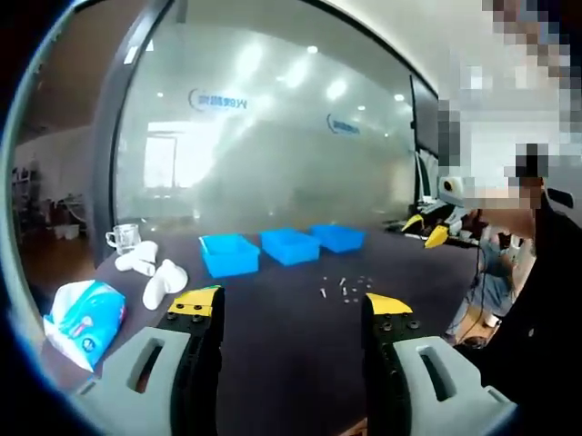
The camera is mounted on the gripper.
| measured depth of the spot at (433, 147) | 80 centimeters |
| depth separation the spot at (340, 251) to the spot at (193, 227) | 8 centimeters |
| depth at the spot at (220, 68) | 58 centimeters |
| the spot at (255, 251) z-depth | 41 centimeters |
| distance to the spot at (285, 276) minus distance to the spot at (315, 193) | -49 centimeters |
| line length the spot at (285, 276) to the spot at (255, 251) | 9 centimeters |
